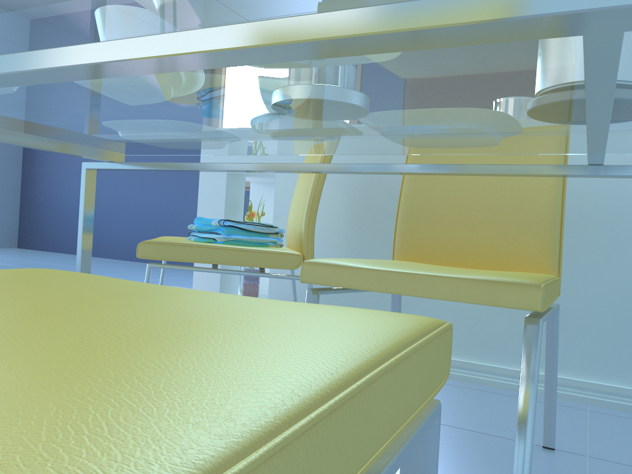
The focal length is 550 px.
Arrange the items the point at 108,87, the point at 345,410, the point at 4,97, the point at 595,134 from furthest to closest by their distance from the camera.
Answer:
the point at 4,97
the point at 108,87
the point at 595,134
the point at 345,410

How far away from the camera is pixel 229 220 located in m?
1.35

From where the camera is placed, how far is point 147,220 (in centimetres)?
516

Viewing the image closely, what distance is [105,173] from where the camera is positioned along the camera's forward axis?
541 centimetres

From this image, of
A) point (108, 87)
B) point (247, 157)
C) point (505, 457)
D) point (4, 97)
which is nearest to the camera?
point (108, 87)

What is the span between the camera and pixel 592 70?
370 mm

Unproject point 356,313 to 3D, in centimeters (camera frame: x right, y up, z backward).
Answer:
(3, -5, -34)

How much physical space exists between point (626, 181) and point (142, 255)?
1269mm

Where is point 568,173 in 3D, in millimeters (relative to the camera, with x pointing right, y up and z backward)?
(377, 95, -818)

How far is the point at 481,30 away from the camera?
0.27m

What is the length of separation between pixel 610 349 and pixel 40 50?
1.54 metres

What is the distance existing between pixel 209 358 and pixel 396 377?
0.09 m

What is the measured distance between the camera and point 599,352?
1.50 meters

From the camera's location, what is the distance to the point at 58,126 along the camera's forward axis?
0.93 meters

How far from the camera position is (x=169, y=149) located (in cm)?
113

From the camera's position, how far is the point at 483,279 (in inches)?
31.0

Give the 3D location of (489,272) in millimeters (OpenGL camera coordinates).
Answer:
(290, -59, -913)

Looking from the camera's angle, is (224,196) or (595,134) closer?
(595,134)

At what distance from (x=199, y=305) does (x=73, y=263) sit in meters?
4.69

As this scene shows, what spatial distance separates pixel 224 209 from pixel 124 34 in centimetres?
165

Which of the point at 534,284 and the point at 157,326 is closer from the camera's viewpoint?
the point at 157,326

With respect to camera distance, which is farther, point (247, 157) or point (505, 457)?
point (247, 157)

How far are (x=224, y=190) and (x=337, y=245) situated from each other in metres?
0.51
